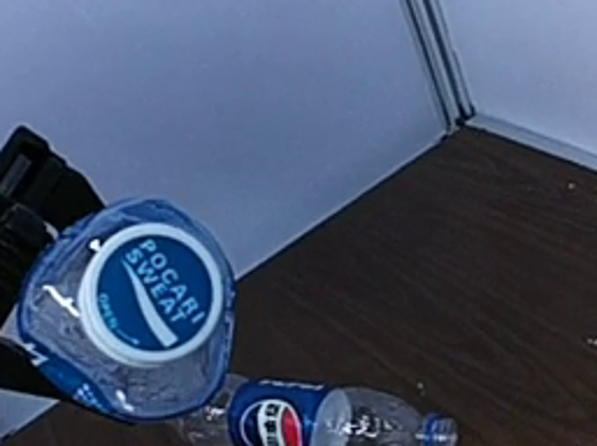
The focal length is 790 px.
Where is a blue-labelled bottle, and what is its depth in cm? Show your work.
Position in the image: (126, 300)
Edges: (125, 203), (125, 419)
Span in pixels = 419 - 203 = 216 px
Real span ≈ 5.8 cm
Distance = focal length * real span / span in pixels = 790 * 5.8 / 216 = 21.2 cm
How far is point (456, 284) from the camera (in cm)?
69.1
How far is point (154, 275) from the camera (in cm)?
20.2
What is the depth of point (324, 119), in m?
0.89
